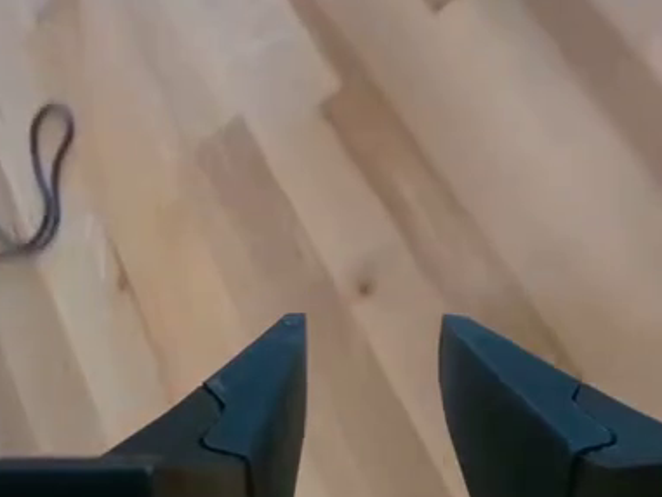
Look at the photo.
Pixel (82, 419) lies at roughly 10.5 inches from the camera.
The range from the camera to pixel (577, 115) is 7.5 inches.
Pixel (549, 91) and pixel (586, 148) are 0.9 inches apart.
From pixel (577, 115) to pixel (223, 110) it is 5.6 inches.
